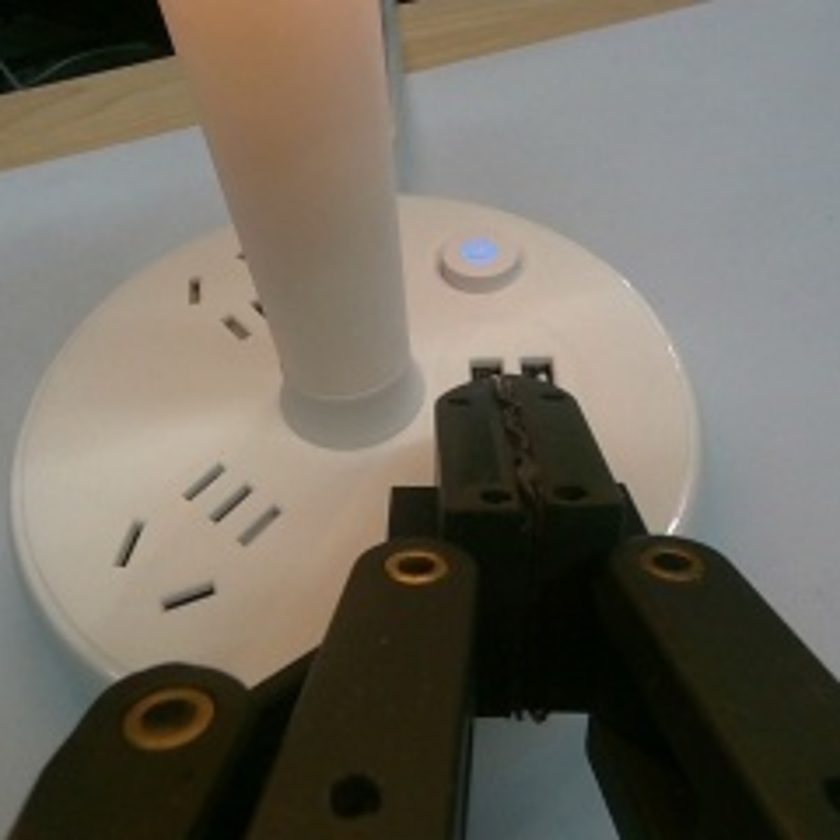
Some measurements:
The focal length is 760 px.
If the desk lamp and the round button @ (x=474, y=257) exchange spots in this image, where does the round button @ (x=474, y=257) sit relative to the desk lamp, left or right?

Left

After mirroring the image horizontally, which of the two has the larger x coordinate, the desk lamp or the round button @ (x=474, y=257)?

The desk lamp

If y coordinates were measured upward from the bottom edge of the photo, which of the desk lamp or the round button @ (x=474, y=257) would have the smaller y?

The desk lamp

